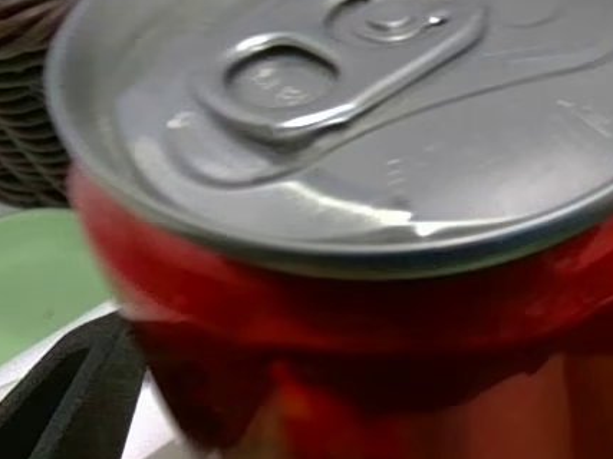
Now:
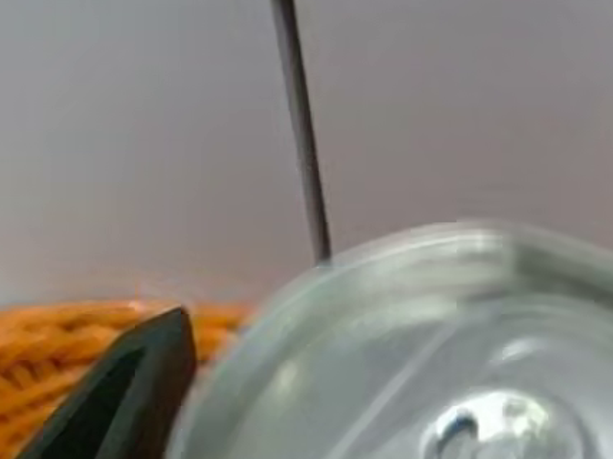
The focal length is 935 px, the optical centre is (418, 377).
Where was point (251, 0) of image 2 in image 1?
out of view
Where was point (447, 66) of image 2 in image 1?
out of view
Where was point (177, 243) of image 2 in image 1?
out of view
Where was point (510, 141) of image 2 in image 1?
out of view
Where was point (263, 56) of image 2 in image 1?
out of view
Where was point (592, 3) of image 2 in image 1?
out of view
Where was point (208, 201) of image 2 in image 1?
out of view
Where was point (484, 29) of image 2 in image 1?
out of view
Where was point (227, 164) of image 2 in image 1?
out of view
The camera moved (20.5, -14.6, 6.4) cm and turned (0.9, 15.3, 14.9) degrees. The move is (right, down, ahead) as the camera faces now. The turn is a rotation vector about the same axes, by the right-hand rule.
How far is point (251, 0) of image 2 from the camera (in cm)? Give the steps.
In image 1: out of view, so can't triangulate
Depth by eye ~ 14.4 cm
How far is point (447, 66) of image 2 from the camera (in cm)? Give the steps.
In image 1: out of view, so can't triangulate
Depth by eye ~ 14.9 cm
